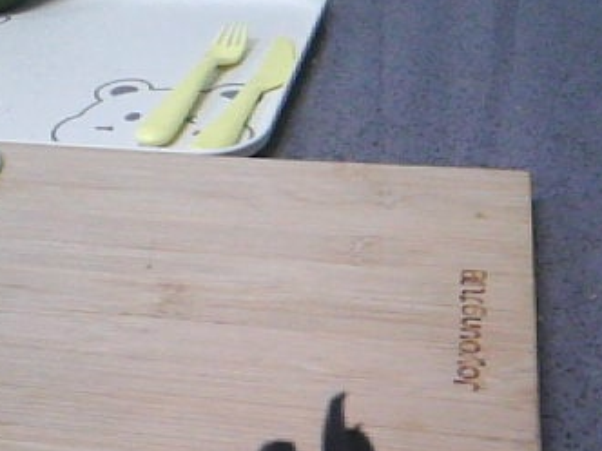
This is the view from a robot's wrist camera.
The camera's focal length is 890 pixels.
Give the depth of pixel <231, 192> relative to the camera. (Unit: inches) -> ~16.6 in
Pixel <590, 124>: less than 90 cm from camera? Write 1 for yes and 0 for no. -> 1
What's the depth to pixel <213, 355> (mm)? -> ~326 mm
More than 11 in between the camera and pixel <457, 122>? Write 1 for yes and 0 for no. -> 1
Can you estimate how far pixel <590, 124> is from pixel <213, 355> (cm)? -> ~28.1 cm
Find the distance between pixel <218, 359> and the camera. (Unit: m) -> ~0.324 m
